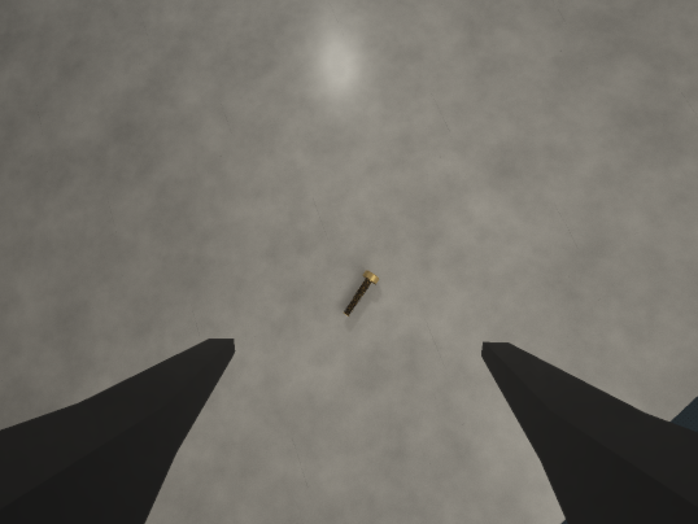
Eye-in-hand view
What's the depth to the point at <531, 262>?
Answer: 0.300 m
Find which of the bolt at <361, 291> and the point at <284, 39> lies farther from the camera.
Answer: the point at <284, 39>
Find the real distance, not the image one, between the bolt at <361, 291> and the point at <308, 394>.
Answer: 0.107 m
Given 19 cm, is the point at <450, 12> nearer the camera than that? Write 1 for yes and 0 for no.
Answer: 0
